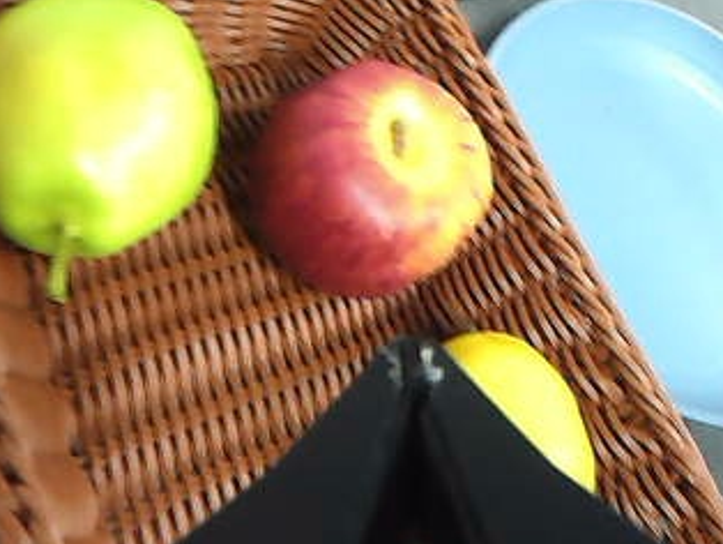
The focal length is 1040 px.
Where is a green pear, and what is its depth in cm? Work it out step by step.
Pixel: (81, 116)
Opposite edges: (5, 12), (162, 223)
Span in pixels = sqrt((162 - 5)**2 + (223 - 12)**2) = 263 px
Physical span ~ 7.1 cm
Depth = focal length * physical span / span in pixels = 1040 * 7.1 / 263 = 28.1 cm
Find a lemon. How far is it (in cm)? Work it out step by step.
Pixel: (505, 367)
Opposite edges: (470, 332), (592, 454)
Span in pixels = sqrt((592 - 470)**2 + (454 - 332)**2) = 173 px
Physical span ~ 5.0 cm
Depth = focal length * physical span / span in pixels = 1040 * 5.0 / 173 = 30.1 cm
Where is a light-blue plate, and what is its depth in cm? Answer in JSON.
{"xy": [705, 194], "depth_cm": 48.0}
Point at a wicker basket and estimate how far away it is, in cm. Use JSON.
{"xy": [116, 413], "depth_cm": 30.7}
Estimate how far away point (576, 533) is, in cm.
8.4
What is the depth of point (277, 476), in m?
0.094
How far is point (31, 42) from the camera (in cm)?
27.8
